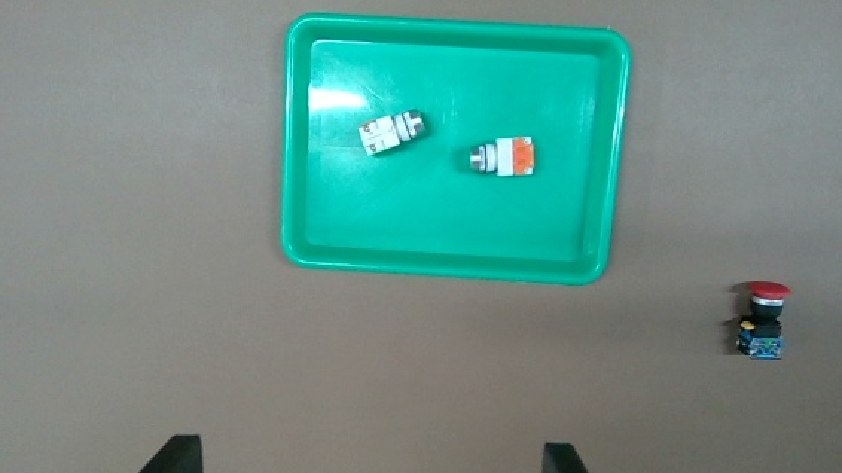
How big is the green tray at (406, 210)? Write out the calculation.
Real size ≈ 33.4 cm
Edges: (285, 139), (617, 158)
Size in the image = √((617 - 285)² + (158 - 139)²) = 333 px
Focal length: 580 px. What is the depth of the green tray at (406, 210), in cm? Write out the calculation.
Depth = focal length · real size / size in the image = 580 · 33.4 / 333 = 58.2 cm
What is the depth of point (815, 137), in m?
0.588
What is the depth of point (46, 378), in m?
0.656
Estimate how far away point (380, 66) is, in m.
0.584
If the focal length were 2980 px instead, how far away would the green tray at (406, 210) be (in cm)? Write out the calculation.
Depth = focal length · real size / size in the image = 2980 · 33.4 / 333 = 298.9 cm
